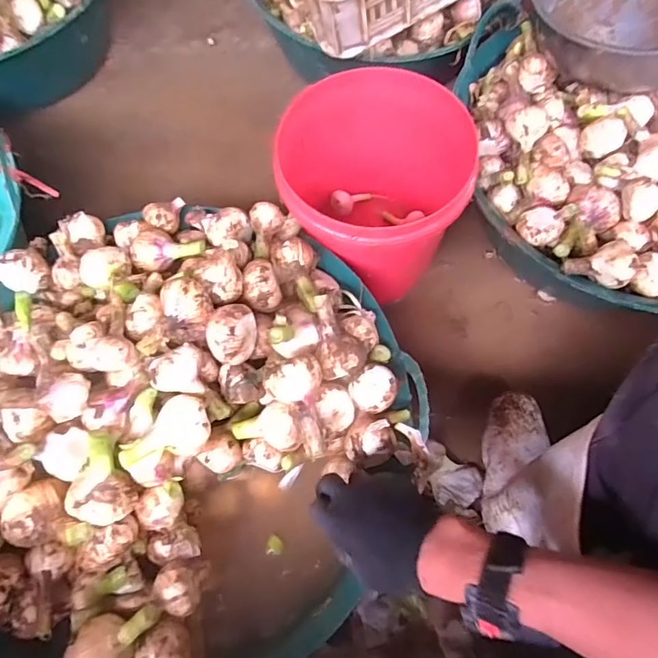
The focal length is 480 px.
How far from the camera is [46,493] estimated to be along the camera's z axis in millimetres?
450

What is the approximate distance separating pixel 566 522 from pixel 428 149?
51.3 centimetres

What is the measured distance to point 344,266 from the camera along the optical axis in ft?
1.940

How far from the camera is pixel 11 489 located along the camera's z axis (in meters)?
0.425

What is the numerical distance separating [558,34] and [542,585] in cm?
61.8

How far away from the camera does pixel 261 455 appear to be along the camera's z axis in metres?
0.517

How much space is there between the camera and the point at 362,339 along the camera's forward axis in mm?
530

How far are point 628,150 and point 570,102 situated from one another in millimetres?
104

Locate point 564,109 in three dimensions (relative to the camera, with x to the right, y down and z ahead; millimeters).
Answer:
(319, -297, 644)

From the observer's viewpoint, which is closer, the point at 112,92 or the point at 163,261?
the point at 163,261

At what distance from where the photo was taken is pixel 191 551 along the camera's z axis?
1.507 feet

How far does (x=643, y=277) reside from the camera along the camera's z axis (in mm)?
572

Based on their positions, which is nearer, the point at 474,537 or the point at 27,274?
the point at 474,537

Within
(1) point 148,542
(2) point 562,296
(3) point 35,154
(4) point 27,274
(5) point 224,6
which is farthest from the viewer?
(5) point 224,6

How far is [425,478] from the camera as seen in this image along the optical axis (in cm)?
65.0

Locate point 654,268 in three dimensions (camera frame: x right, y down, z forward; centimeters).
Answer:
(39.2, -7.3, 57.3)

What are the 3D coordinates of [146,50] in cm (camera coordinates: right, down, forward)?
(-36.7, -56.1, 95.9)

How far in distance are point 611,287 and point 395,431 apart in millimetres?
320

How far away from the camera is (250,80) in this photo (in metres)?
0.934

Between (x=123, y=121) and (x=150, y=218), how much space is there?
1.499 feet

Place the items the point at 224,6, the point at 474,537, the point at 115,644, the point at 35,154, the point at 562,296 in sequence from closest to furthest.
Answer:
the point at 474,537 < the point at 115,644 < the point at 562,296 < the point at 35,154 < the point at 224,6

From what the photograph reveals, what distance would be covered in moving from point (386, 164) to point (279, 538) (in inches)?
21.73

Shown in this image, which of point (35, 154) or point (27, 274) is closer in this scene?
point (27, 274)
